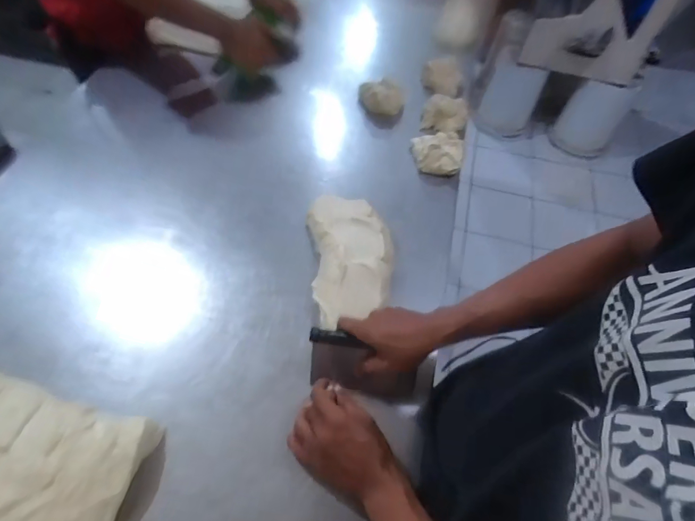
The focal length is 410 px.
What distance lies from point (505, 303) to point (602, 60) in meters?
2.100

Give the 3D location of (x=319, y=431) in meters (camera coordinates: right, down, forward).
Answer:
(-0.033, 0.205, 0.493)

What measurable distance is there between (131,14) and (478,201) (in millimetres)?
1637

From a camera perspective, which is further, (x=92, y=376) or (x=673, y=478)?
(x=92, y=376)

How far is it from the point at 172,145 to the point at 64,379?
524 mm

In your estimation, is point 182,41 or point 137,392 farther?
point 182,41

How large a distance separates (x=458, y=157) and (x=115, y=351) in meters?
0.718

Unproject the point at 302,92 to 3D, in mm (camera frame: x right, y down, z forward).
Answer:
(-121, -457, 1116)

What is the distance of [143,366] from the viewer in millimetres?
616

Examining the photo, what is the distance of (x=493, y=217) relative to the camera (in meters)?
2.031

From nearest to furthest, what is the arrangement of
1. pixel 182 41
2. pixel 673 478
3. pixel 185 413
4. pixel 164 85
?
pixel 673 478, pixel 185 413, pixel 182 41, pixel 164 85

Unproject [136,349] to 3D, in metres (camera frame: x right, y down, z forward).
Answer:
(-0.322, 0.137, 0.629)

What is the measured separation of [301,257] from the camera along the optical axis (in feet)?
2.418

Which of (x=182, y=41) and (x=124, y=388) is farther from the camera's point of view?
(x=182, y=41)

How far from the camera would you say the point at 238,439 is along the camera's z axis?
56.3 cm

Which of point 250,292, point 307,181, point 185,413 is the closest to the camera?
point 185,413

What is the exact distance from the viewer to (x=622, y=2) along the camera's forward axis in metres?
1.740

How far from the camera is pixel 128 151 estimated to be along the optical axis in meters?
0.859

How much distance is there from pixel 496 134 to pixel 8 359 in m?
2.343

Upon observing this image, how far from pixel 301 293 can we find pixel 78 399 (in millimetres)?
346

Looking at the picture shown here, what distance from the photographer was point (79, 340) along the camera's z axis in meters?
0.621

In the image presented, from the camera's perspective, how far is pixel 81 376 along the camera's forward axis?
1.930ft

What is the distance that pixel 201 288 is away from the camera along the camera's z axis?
683 mm
